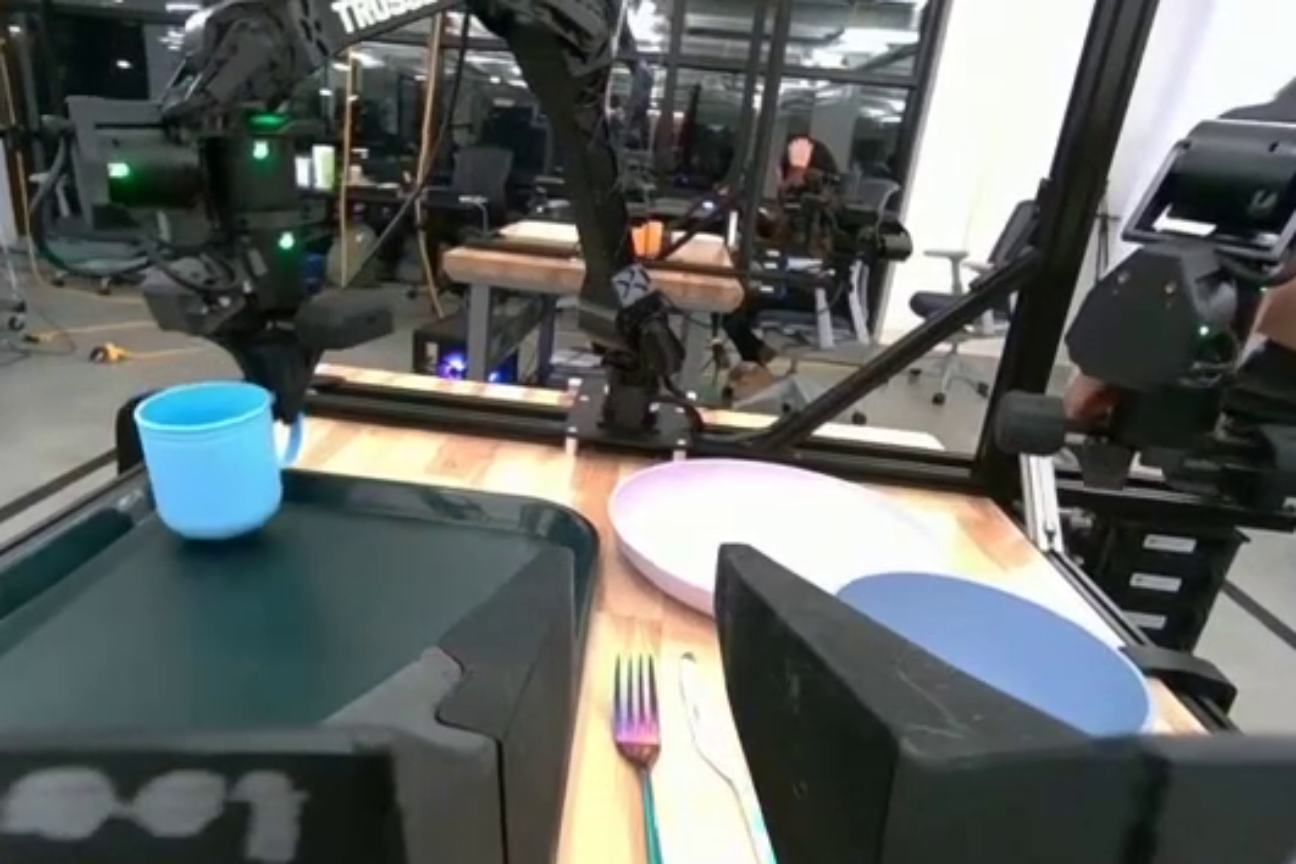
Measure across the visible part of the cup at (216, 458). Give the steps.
Real span ~ 11.5 cm
Opposite edges: (199, 382), (234, 535)
Apparent span = sqrt((234 - 199)**2 + (535 - 382)**2) = 157 px
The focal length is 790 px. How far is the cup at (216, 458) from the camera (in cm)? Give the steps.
Distance from the camera = focal length * real span / apparent span = 790 * 11.5 / 157 = 57.9 cm
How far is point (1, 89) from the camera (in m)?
3.524
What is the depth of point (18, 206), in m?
3.732
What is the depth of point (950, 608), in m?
0.458
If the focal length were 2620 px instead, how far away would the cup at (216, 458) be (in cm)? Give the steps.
Distance from the camera = focal length * real span / apparent span = 2620 * 11.5 / 157 = 191.9 cm
